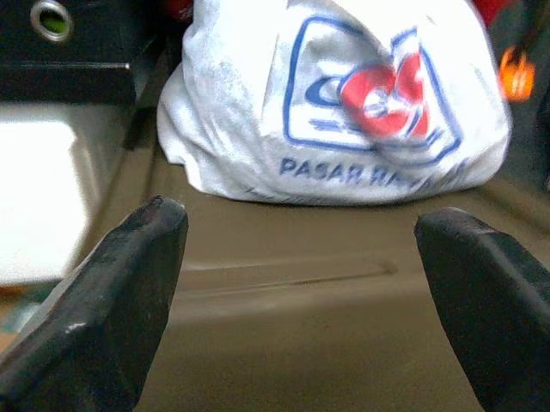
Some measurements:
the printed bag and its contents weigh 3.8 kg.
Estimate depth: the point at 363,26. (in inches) 9.5 inches
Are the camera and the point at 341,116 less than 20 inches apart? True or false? true
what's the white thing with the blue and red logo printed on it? it's a white plastic shopping bag.
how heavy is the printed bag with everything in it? 3.8 kg
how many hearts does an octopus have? an octopus has three hearts.
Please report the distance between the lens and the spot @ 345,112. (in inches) 10.8 inches
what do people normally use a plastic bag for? it's normally used for carrying groceries or other small items.
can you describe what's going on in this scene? a white bag with a blue and red logo sits on a brownish surface, with two dark gripper fingers reaching in from the bottom corners. there's a black object with a metal ring at the top left, something white below it, and a small orange item off to the right.
